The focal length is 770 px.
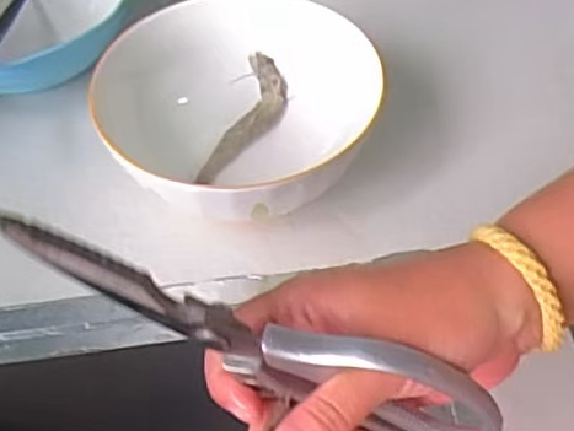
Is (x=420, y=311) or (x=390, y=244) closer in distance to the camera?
(x=420, y=311)

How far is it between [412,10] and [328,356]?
54.3cm

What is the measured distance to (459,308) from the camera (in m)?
0.280

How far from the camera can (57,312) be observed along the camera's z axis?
0.531 metres

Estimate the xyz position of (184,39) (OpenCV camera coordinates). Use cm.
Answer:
(-8.0, -13.6, 60.9)

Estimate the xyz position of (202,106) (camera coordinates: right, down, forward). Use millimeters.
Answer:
(-67, -86, 612)

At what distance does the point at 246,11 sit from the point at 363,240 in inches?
8.02

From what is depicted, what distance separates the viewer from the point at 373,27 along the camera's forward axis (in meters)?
0.740

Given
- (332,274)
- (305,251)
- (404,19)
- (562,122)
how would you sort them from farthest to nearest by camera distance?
(404,19) → (562,122) → (305,251) → (332,274)

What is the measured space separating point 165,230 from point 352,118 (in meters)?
0.161

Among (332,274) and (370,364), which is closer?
(370,364)

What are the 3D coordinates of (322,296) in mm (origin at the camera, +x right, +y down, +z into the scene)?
(14, 32, 298)

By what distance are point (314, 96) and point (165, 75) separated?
0.383 feet

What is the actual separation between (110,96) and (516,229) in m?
0.368

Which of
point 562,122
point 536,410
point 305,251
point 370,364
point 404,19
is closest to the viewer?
point 370,364

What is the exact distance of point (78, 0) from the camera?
0.716 meters

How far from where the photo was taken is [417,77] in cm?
69.1

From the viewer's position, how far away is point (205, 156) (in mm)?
601

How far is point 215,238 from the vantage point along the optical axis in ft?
1.858

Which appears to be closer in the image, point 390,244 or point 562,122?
point 390,244

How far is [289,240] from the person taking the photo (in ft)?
1.832

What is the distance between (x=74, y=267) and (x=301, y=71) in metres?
0.394

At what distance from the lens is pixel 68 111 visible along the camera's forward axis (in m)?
0.638
